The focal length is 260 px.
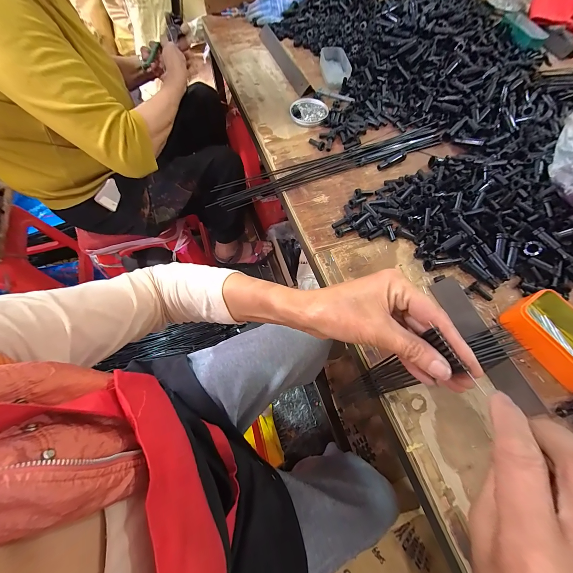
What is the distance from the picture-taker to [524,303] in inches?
15.57

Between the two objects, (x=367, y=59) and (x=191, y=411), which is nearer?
(x=191, y=411)

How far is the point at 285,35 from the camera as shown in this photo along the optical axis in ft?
2.48

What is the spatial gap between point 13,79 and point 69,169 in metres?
0.20

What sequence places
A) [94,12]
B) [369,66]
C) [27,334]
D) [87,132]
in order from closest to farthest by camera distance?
1. [27,334]
2. [87,132]
3. [369,66]
4. [94,12]

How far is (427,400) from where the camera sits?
0.38 metres

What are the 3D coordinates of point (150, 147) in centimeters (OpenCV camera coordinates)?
(-25.9, -26.4, 49.6)

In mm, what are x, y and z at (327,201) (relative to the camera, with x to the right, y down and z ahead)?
(82, -170, 521)

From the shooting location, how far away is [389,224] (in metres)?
0.48

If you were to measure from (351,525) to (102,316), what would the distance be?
0.53m

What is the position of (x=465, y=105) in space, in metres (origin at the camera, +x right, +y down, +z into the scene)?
(0.418, -0.422, 0.608)

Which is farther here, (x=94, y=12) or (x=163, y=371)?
(x=94, y=12)

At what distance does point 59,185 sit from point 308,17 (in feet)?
2.70

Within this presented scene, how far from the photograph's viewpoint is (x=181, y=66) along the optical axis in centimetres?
56.1

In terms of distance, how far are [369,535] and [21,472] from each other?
55.0 cm

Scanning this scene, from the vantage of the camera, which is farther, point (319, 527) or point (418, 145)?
point (418, 145)

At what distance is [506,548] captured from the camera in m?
0.12

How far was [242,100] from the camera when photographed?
64.7 centimetres

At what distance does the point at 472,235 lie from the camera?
0.46 meters

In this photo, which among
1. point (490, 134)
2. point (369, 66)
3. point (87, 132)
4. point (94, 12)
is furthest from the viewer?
point (94, 12)

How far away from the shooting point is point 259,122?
1.994ft

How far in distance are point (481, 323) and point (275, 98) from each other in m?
0.67

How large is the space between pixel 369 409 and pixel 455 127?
93.5 cm
